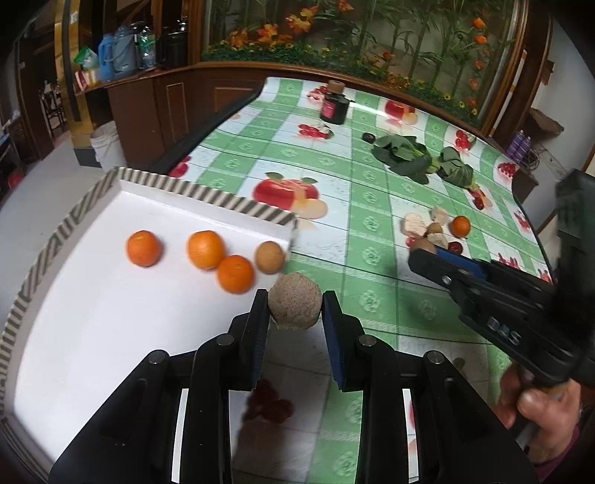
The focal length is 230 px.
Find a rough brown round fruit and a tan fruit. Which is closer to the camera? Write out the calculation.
Rough brown round fruit: pixel (295, 305), depth ≈ 10.8 cm
Tan fruit: pixel (269, 256), depth ≈ 18.8 cm
Compare the depths: 10.8 < 18.8
Closer: rough brown round fruit
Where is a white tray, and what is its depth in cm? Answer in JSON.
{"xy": [111, 298], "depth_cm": 14.9}
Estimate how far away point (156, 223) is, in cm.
20.7
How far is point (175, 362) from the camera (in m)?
0.066
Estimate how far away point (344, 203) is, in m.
0.280
